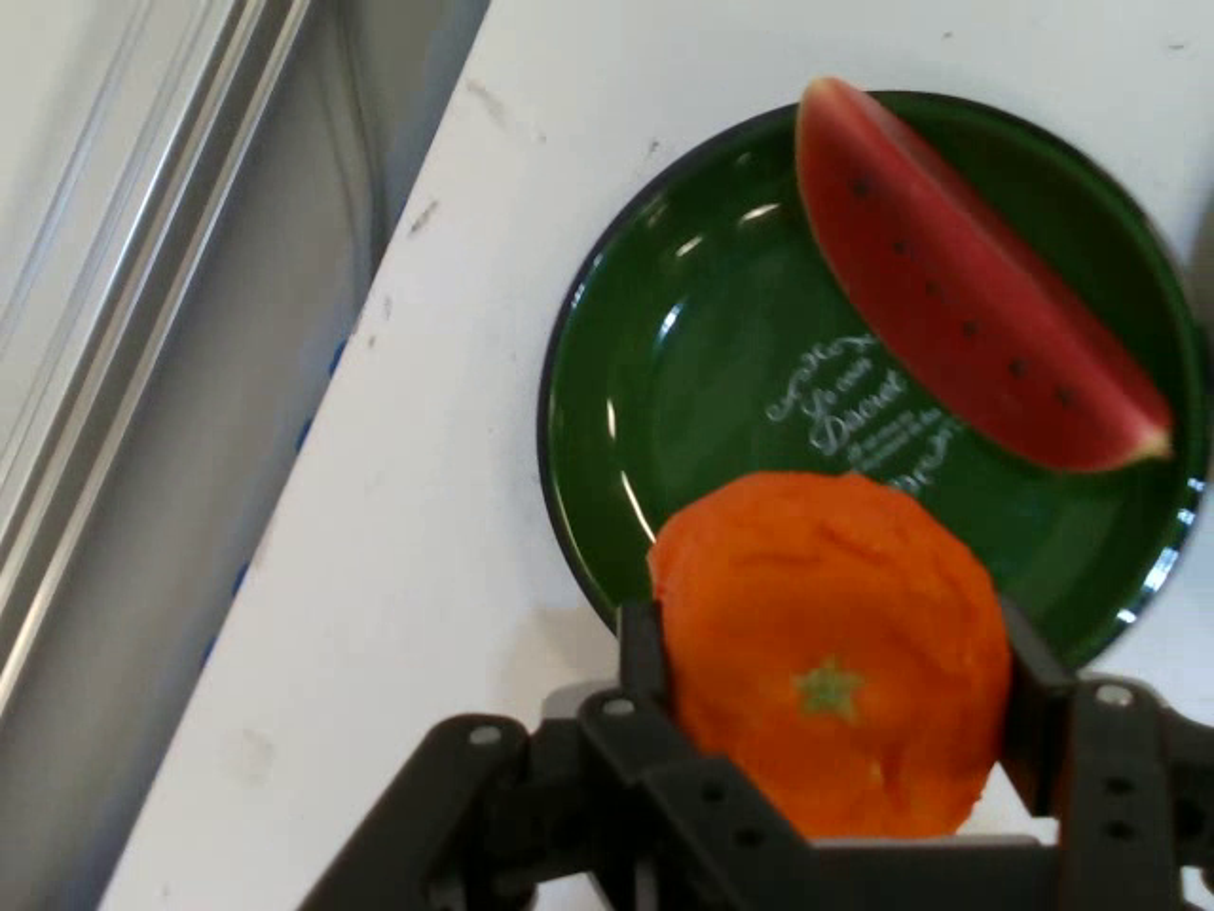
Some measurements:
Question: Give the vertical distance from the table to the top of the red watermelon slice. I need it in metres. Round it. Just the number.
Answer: 0.07

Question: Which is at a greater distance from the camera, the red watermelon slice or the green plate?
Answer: green plate

